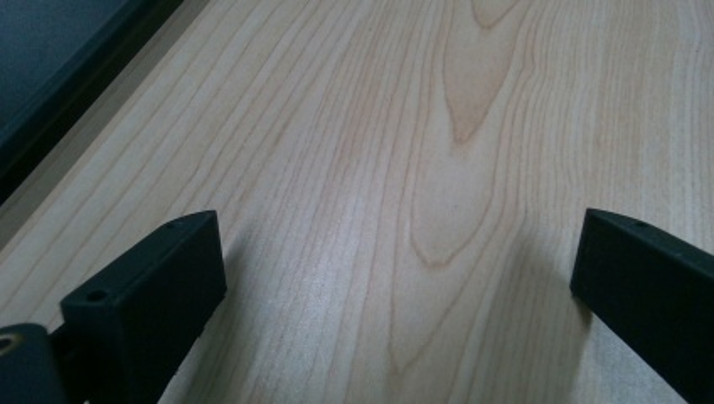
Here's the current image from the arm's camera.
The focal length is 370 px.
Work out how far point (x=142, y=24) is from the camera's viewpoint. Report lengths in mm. The range from the camera to point (x=142, y=24) is 124 mm.
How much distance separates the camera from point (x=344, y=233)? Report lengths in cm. The estimated depth of point (x=344, y=233) from the camera is 9.9 cm.
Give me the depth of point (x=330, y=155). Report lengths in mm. The camera sees point (x=330, y=155) at a depth of 110 mm.
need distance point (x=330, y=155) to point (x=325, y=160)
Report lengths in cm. Point (x=330, y=155) and point (x=325, y=160) are 0.2 cm apart.
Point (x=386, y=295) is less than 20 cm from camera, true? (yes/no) Yes.
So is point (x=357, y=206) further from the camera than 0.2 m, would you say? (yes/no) No.
